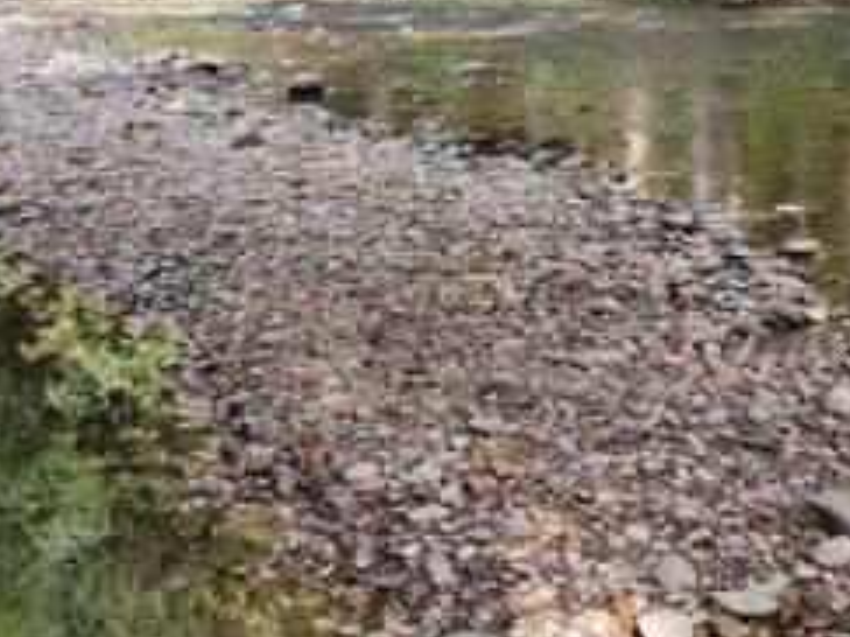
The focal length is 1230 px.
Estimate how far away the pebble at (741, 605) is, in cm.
381.2
